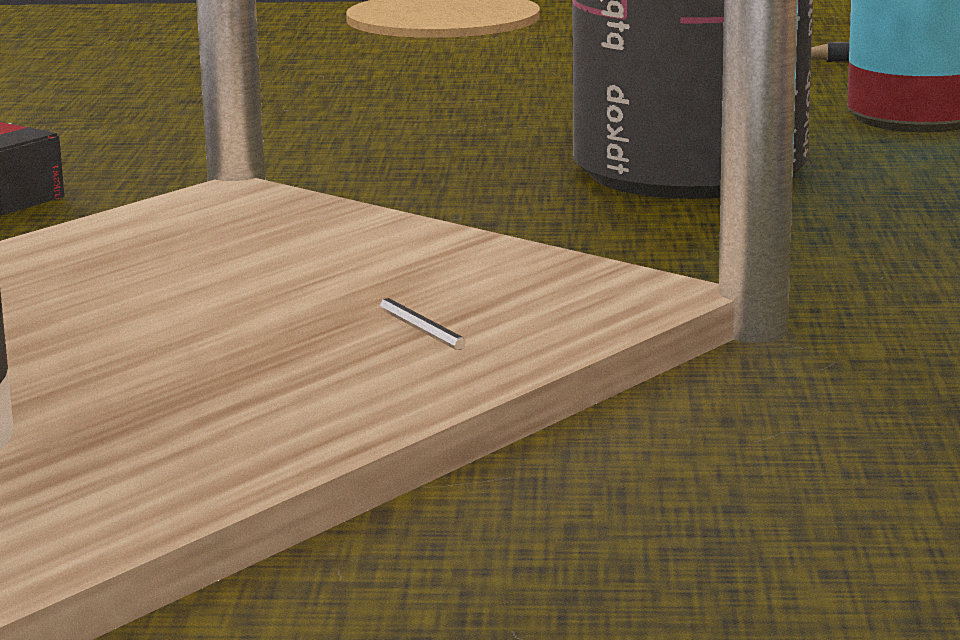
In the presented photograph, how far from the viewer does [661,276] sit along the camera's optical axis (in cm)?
59.5

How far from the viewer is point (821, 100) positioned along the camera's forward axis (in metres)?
0.841

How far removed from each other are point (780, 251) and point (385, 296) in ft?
0.355

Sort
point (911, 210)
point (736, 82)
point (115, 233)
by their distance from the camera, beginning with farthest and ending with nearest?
point (911, 210) → point (115, 233) → point (736, 82)

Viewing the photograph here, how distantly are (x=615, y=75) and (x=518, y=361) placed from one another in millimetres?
196

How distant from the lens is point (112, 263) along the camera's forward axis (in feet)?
2.022

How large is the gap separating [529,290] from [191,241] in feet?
0.371

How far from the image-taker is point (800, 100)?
2.340ft

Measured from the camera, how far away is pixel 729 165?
56.4 cm

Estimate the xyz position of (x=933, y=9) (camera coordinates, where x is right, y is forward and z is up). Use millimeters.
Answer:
(165, 770, 113)

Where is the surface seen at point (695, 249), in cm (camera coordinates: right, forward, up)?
(6.7, 65.6, 2.2)

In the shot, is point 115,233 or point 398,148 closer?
point 115,233

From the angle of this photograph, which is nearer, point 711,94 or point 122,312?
point 122,312

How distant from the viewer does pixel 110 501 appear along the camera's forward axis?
455mm

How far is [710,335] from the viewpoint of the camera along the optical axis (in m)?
0.568

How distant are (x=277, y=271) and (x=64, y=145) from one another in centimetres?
21.9

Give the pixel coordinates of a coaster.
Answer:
(442, 17)

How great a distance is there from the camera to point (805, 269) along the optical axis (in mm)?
635
